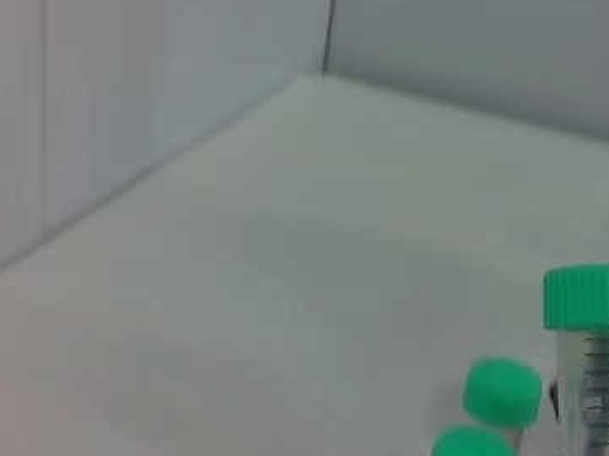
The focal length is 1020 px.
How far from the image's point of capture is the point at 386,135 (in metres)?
0.736

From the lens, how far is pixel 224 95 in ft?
2.272

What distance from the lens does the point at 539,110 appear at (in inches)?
31.35

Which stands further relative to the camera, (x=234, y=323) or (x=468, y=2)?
(x=468, y=2)

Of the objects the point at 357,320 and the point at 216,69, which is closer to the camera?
the point at 357,320

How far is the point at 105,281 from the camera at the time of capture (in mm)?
519

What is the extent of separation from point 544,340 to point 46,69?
280mm

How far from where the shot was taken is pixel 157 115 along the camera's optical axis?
61.4 cm

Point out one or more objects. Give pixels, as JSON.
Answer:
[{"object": "held tube", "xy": [608, 451]}]

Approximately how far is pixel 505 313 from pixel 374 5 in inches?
13.96

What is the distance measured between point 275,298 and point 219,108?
207 mm

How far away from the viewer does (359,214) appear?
620mm

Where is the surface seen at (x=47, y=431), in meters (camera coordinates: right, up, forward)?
(-0.102, -0.081, 0.418)

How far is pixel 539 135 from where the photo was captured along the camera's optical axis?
2.551ft

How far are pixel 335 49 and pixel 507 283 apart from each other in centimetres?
33.6

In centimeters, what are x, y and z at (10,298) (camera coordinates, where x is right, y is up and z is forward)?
(-13.8, -3.4, 49.7)

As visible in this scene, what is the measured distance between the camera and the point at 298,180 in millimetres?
652

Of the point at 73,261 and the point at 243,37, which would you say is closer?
the point at 73,261
